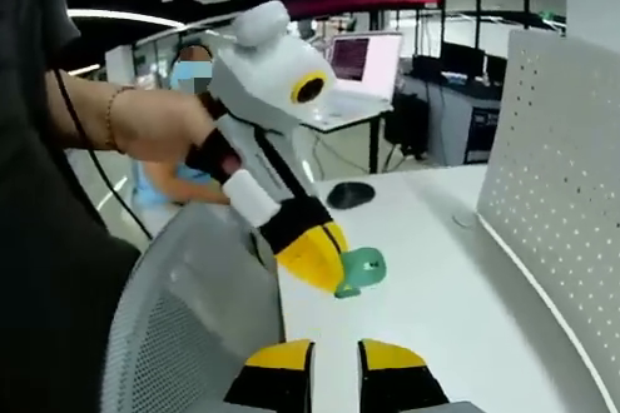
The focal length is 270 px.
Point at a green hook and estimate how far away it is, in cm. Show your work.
Location: (363, 270)
Endpoints: (355, 249), (361, 286)
Span in the image = √((361 - 355)² + (286 - 249)²) = 37 px
True span ≈ 2.4 cm
Depth = focal length × true span / span in the image = 270 × 2.4 / 37 = 17.5 cm
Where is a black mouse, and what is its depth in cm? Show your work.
Location: (350, 193)
Endpoints: (328, 195), (375, 195)
Span in the image = 375 - 328 = 47 px
True span ≈ 9.6 cm
Depth = focal length × true span / span in the image = 270 × 9.6 / 47 = 55.1 cm
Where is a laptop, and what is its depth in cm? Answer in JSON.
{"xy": [362, 64], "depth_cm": 76.5}
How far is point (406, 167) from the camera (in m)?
2.506
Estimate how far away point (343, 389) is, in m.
0.250
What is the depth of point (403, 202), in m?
0.543
